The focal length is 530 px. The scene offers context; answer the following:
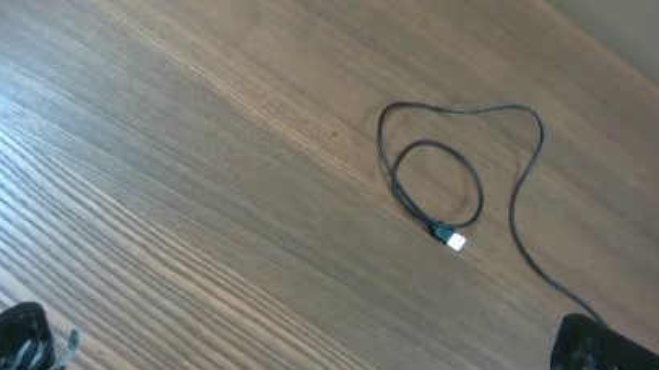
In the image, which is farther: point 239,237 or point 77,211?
point 239,237

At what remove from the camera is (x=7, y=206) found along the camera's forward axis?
1.142 ft

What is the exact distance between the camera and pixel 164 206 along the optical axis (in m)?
0.391

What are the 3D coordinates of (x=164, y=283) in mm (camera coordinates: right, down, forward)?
(-117, 69, 374)

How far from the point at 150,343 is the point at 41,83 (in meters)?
0.208

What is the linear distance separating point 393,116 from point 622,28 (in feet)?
1.251

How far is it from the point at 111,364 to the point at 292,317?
130 mm

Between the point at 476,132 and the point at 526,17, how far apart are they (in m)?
0.202

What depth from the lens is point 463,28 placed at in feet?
1.928

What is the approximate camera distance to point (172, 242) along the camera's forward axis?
1.264 ft

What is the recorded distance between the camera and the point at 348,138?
0.476 metres

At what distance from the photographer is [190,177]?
0.406 meters

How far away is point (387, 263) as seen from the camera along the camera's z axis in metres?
0.450

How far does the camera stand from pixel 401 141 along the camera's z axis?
499mm

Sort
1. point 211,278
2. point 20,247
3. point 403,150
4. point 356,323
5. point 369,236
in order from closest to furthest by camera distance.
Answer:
1. point 20,247
2. point 211,278
3. point 356,323
4. point 369,236
5. point 403,150

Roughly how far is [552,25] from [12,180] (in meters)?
0.615

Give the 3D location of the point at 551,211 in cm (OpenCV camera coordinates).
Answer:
(22.4, 2.6, 54.5)

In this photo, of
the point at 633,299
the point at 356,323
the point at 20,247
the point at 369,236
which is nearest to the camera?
the point at 20,247

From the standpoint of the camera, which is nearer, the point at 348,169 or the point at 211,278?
the point at 211,278

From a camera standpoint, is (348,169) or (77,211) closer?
(77,211)

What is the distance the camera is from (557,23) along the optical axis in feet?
2.168

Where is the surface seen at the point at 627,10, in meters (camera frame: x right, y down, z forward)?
(0.372, -0.218, 0.653)

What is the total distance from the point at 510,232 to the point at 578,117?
196 millimetres
